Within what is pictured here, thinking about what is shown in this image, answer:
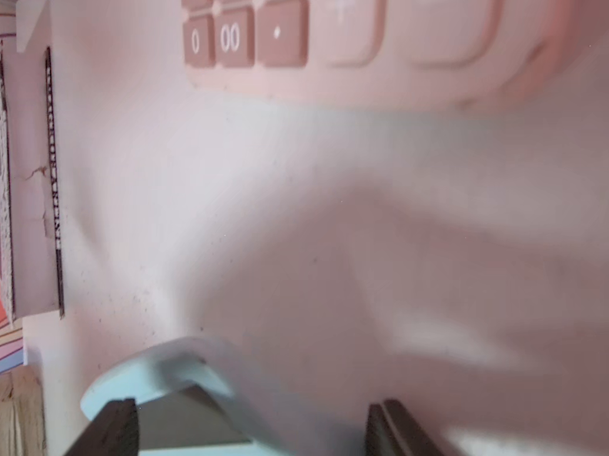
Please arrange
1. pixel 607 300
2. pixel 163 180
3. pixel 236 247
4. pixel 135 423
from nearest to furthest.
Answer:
pixel 607 300 → pixel 135 423 → pixel 236 247 → pixel 163 180

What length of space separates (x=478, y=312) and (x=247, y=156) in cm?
8.4

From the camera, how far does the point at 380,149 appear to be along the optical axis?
0.324 ft

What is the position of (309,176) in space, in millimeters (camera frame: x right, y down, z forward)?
(1, -14, 116)

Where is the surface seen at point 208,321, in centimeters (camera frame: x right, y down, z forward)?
(-4.1, 3.6, 16.5)

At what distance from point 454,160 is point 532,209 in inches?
0.67

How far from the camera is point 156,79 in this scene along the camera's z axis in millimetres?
186

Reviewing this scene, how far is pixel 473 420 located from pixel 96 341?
0.287 meters

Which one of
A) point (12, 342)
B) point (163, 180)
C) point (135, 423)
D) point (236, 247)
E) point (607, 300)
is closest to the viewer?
point (607, 300)

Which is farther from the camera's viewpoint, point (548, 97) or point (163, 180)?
point (163, 180)

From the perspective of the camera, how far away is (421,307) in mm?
95

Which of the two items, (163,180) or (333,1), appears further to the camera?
(163,180)

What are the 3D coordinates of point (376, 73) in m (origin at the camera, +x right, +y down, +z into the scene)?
(0.015, -0.030, 0.083)

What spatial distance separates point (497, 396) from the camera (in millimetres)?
85

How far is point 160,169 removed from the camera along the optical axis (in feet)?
0.617

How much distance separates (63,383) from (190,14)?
409mm

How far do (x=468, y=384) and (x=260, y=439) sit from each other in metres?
0.048

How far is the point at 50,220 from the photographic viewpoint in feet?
1.200

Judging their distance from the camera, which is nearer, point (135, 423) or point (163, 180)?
point (135, 423)

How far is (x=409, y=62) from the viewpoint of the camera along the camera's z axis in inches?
3.05

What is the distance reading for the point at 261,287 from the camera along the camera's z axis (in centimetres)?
13.7

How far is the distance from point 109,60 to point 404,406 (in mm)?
245

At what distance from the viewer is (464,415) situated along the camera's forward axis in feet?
0.295
